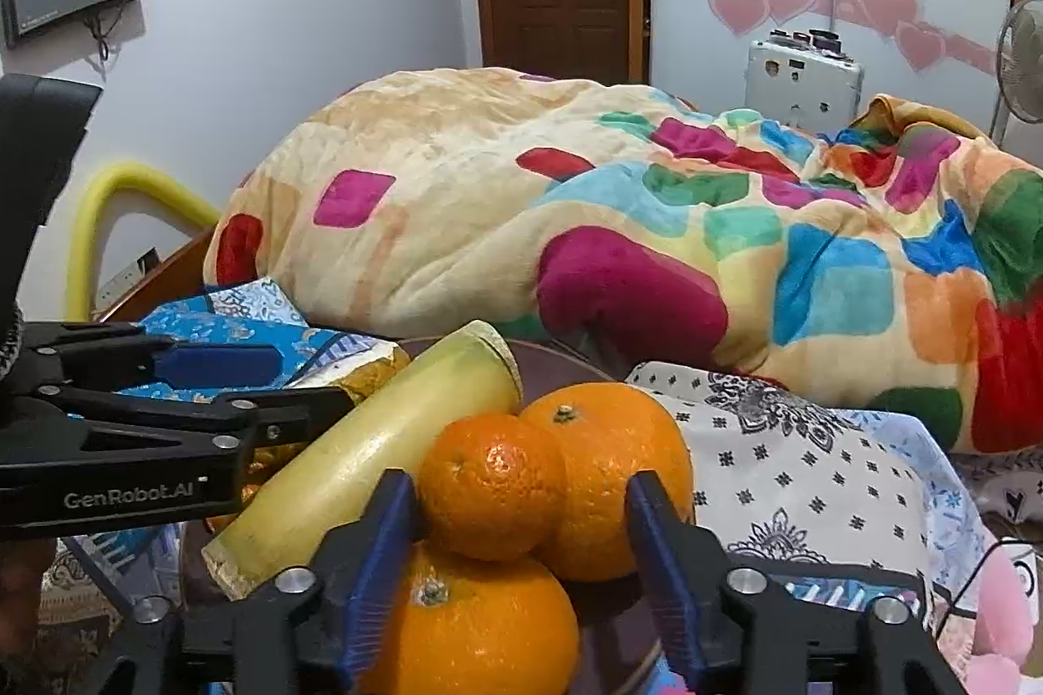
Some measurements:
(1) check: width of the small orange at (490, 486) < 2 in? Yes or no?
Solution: yes
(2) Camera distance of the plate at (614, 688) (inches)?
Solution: Roughly 4.6 in from the viewpoint.
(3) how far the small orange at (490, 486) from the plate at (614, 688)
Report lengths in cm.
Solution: roughly 7.1 cm
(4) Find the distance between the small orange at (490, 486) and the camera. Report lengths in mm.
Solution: I'd estimate 108 mm.
